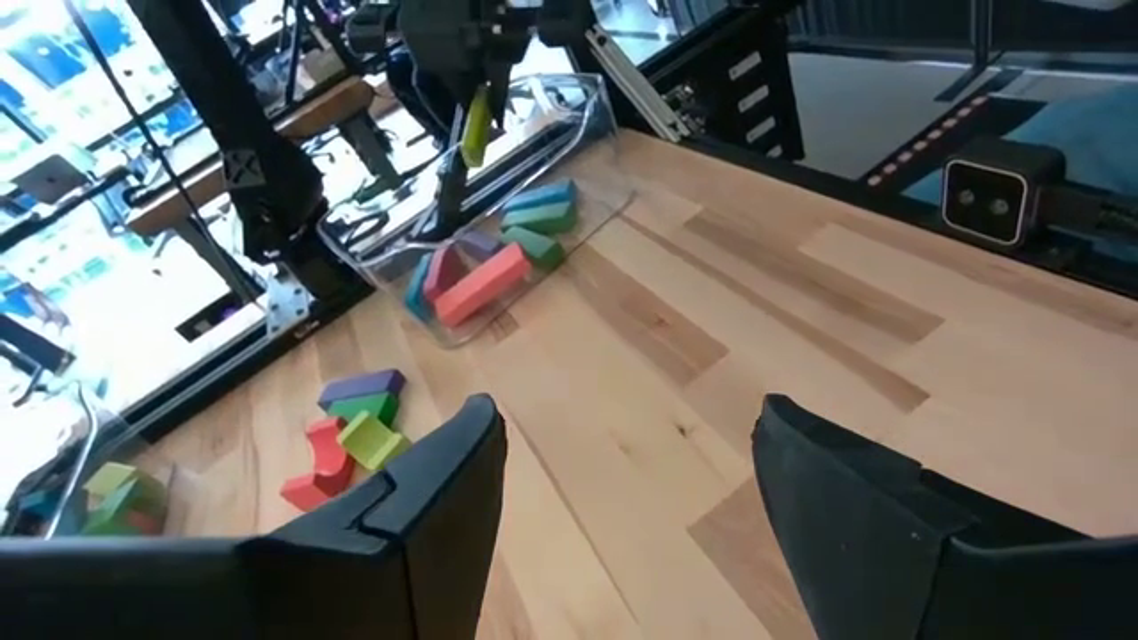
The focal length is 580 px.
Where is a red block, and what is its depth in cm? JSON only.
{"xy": [448, 269], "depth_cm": 52.3}
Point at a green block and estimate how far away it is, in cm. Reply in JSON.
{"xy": [552, 219], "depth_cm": 52.4}
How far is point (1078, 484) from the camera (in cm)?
22.5
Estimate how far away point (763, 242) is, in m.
0.407
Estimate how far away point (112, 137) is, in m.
3.092
